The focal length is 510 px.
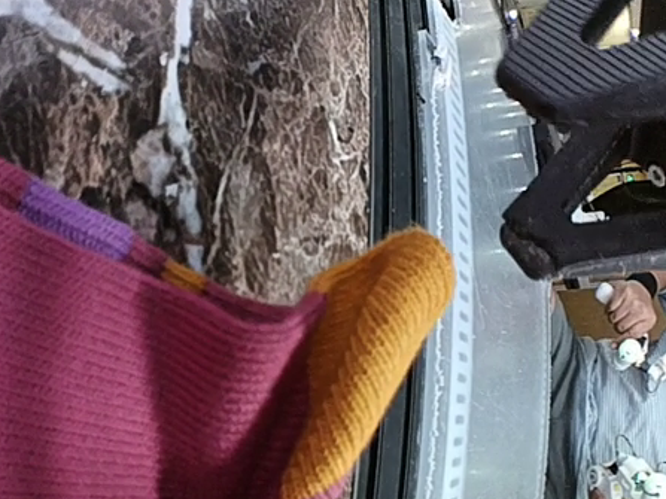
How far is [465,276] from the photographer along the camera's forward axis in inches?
11.06

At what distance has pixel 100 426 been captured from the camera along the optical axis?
0.07 metres

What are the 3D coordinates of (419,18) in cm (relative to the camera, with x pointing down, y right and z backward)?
(-13.9, 5.5, -28.7)

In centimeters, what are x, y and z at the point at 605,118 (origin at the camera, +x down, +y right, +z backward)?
(-2.0, 4.0, -6.7)

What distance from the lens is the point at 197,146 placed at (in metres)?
0.12

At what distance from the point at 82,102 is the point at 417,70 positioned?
21.3cm

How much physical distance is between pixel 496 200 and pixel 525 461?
24.3cm

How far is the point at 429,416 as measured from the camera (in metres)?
0.22

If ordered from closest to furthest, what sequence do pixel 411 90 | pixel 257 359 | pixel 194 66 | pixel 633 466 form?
pixel 257 359 < pixel 194 66 < pixel 411 90 < pixel 633 466

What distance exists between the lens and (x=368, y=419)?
8.2cm

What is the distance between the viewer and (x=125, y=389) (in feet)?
0.25

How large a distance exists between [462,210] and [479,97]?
0.461ft

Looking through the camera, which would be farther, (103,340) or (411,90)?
(411,90)

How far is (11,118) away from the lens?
0.07m

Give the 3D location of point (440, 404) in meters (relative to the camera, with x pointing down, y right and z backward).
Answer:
(0.071, 0.051, -0.228)

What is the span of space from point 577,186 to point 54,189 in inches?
4.14

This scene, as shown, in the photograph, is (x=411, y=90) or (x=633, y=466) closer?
(x=411, y=90)

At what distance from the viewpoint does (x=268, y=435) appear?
0.283ft

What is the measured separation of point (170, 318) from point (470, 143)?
0.935ft

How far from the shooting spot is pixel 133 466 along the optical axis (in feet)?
0.25

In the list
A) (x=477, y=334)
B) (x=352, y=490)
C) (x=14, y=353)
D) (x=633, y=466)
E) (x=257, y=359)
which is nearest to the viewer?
(x=14, y=353)

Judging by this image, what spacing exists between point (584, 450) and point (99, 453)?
98.5cm

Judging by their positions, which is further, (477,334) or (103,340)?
(477,334)
